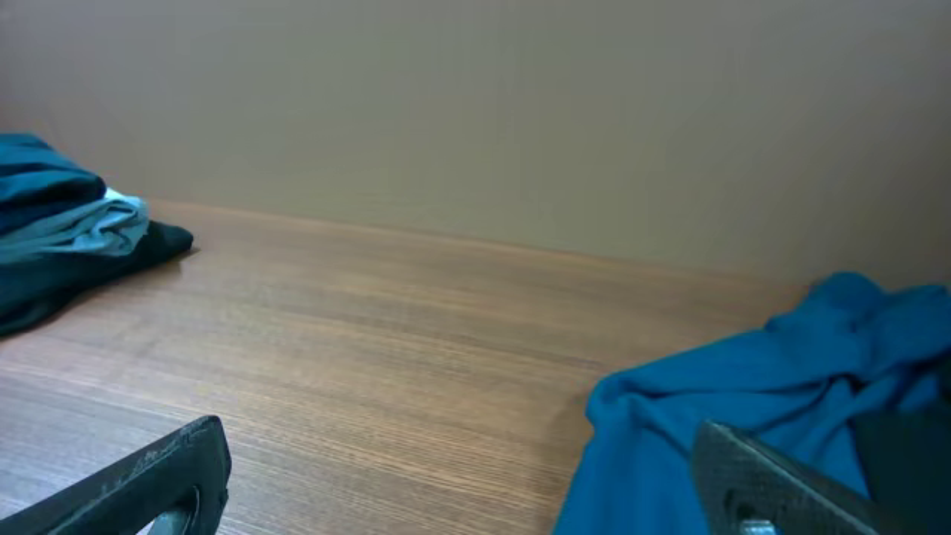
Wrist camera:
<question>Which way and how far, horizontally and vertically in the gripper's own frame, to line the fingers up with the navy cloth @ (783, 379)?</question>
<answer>24.1 cm right / 16.3 cm down</answer>
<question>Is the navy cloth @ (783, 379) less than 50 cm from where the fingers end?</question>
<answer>Yes</answer>
